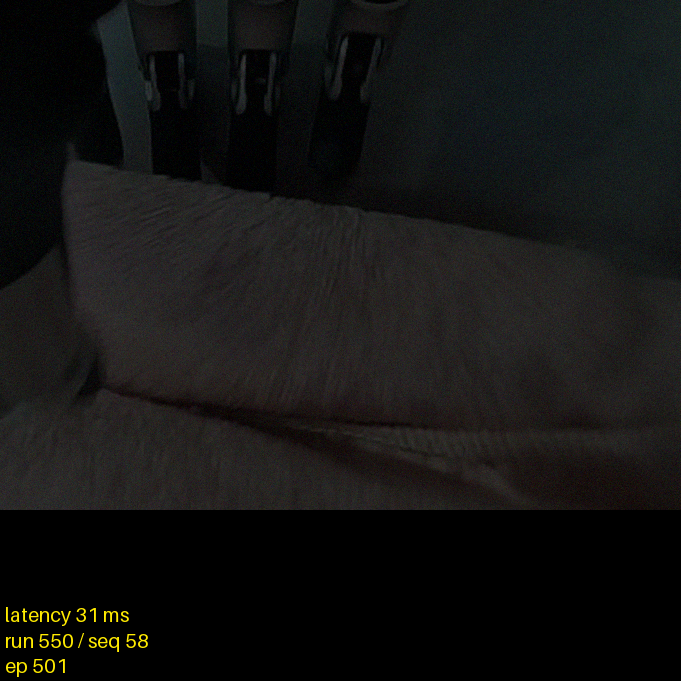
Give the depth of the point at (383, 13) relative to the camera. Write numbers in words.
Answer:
Thirteen centimetres.
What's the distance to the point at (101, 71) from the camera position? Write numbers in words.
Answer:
Seven centimetres.
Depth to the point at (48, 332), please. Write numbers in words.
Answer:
Eight centimetres.
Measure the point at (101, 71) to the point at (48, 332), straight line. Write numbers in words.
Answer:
Four centimetres.
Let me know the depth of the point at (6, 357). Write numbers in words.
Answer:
Eight centimetres.
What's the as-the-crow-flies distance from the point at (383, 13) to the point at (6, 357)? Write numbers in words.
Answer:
Ten centimetres.
